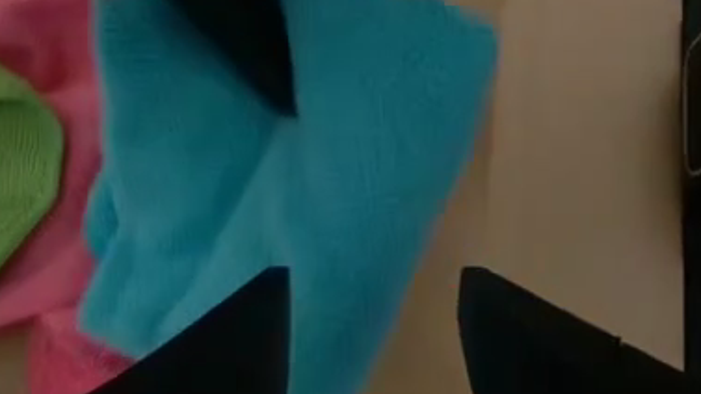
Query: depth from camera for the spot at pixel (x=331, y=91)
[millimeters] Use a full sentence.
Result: Measured from the camera, the spot at pixel (x=331, y=91) is 131 millimeters away.
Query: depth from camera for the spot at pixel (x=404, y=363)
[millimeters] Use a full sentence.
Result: Measured from the camera, the spot at pixel (x=404, y=363) is 176 millimeters away.
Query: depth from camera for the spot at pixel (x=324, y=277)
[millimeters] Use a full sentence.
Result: Measured from the camera, the spot at pixel (x=324, y=277) is 132 millimeters away.
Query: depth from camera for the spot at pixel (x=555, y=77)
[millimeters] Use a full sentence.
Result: Measured from the camera, the spot at pixel (x=555, y=77) is 200 millimeters away.
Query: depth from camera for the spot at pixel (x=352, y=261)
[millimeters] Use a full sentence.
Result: Measured from the camera, the spot at pixel (x=352, y=261) is 131 millimeters away.
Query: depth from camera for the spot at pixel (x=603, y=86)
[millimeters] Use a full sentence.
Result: Measured from the camera, the spot at pixel (x=603, y=86) is 197 millimeters away.
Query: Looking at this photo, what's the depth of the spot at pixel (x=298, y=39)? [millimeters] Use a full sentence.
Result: The camera's distance to the spot at pixel (x=298, y=39) comes out to 132 millimeters.
